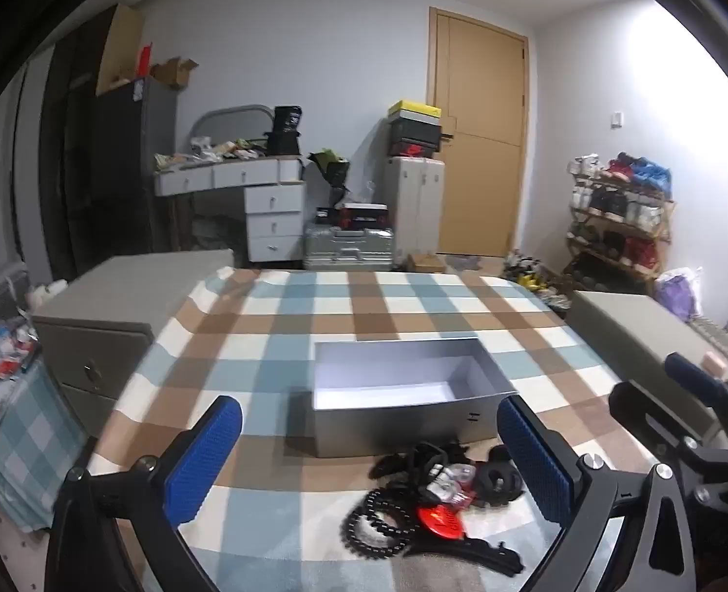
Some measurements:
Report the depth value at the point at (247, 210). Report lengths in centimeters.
about 163.9 centimeters
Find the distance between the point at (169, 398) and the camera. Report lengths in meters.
about 0.286 meters
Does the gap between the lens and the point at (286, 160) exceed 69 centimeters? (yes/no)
yes
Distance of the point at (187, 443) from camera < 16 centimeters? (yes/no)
yes
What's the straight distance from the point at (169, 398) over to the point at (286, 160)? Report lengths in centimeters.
about 158.7 centimeters
